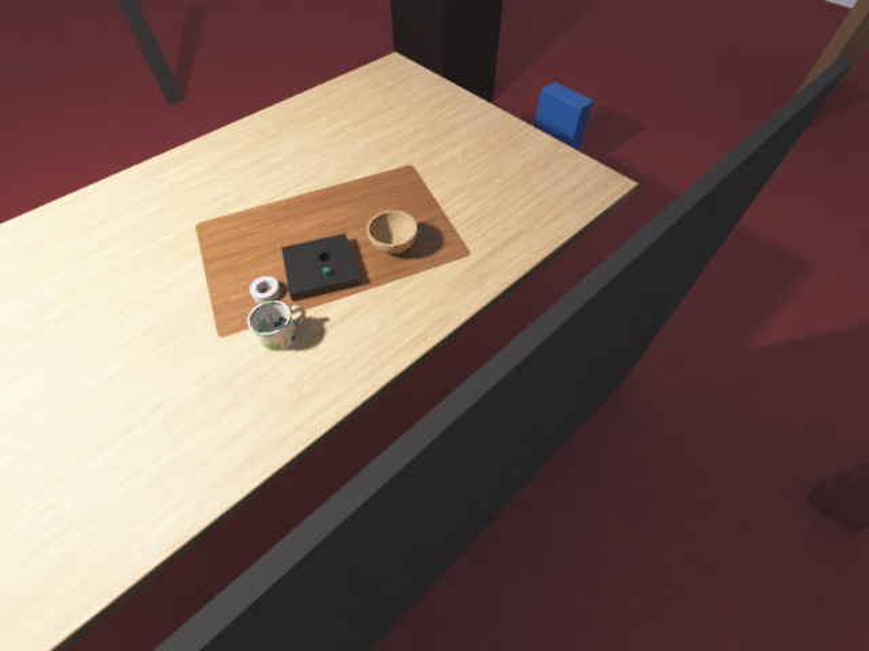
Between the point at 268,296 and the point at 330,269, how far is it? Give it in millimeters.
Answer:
132
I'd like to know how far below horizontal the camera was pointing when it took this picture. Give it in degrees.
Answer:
55
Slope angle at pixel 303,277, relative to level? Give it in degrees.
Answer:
0
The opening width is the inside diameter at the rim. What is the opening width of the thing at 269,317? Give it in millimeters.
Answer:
68
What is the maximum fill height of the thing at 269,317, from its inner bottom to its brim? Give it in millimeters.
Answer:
53
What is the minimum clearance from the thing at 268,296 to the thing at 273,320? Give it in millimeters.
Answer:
51
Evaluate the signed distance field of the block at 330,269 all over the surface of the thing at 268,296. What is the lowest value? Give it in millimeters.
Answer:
19
